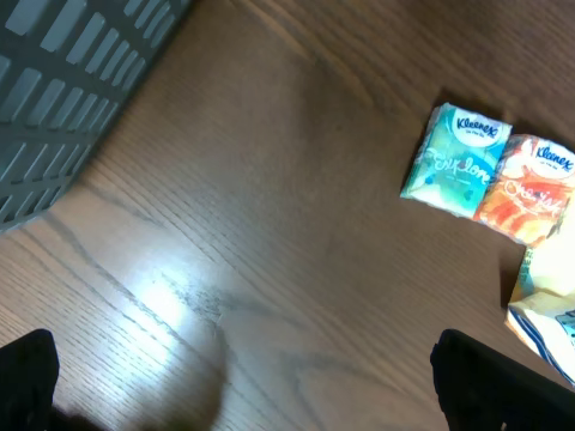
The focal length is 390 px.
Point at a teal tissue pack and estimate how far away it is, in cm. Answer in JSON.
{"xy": [452, 172], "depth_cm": 28.4}
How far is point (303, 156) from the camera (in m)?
0.319
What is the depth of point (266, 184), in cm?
32.3
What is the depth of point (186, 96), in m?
0.320
